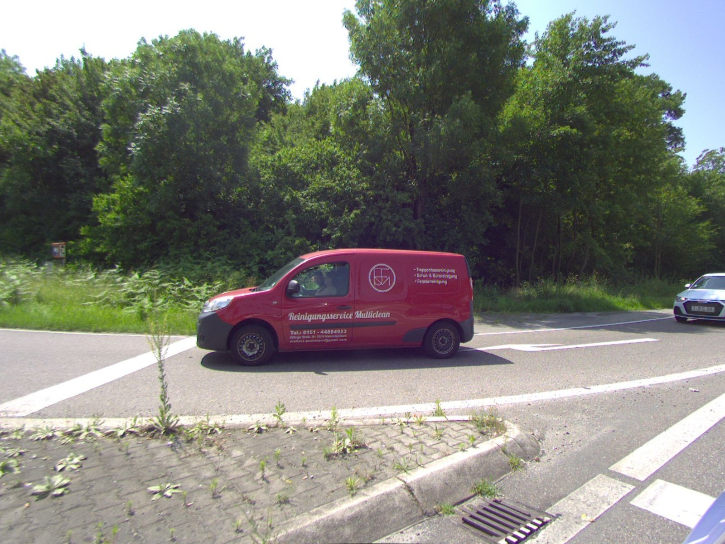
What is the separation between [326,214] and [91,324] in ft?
26.2

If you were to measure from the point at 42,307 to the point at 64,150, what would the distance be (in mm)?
15387

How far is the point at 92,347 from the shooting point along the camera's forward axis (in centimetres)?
814

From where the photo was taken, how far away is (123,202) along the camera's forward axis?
57.0ft

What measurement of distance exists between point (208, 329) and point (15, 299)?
385 inches

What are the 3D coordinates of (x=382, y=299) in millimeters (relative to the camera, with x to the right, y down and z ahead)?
(321, 418, 7156)

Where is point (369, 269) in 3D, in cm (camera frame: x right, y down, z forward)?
(11, -5, 723)

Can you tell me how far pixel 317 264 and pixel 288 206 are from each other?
991cm

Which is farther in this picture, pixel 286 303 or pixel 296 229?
pixel 296 229

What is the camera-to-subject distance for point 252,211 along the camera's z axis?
19279mm

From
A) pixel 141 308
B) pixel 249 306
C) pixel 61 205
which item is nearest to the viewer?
pixel 249 306

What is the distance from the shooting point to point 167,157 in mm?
15175

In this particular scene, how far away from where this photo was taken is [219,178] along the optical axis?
1673 cm

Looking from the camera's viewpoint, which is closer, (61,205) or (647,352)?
(647,352)

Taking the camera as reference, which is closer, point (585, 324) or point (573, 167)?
point (585, 324)

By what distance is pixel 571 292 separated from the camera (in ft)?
58.5

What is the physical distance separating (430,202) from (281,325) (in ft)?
40.1

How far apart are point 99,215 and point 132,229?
243 centimetres

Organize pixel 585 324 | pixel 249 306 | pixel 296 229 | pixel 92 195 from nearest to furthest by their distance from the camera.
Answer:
pixel 249 306, pixel 585 324, pixel 296 229, pixel 92 195

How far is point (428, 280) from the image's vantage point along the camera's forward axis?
24.4 ft

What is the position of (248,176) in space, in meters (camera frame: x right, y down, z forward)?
(-4.98, -4.07, 19.95)

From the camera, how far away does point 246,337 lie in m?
6.70

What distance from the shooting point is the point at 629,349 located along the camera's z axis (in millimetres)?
8173
